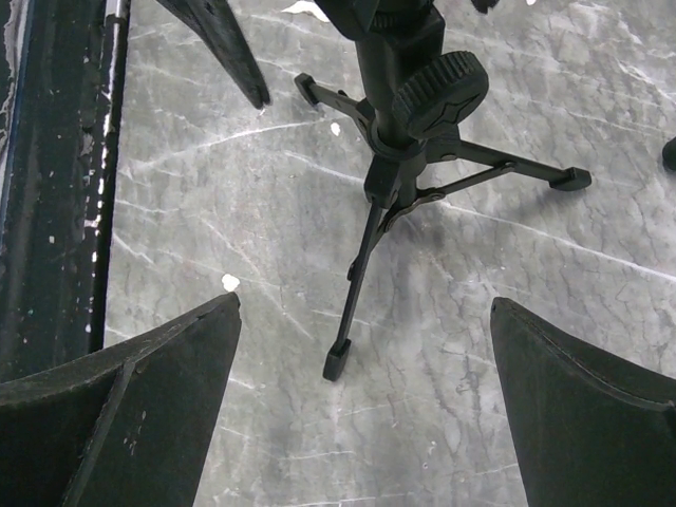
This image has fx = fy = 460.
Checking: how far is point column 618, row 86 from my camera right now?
The depth is 24.7 cm.
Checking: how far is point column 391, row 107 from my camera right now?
The depth is 16.0 cm.
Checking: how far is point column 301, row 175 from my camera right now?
The depth is 26.7 cm.
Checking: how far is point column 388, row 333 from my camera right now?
The depth is 24.1 cm.
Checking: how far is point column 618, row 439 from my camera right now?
The depth is 6.6 cm.
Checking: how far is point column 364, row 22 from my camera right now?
The depth is 13.5 cm.
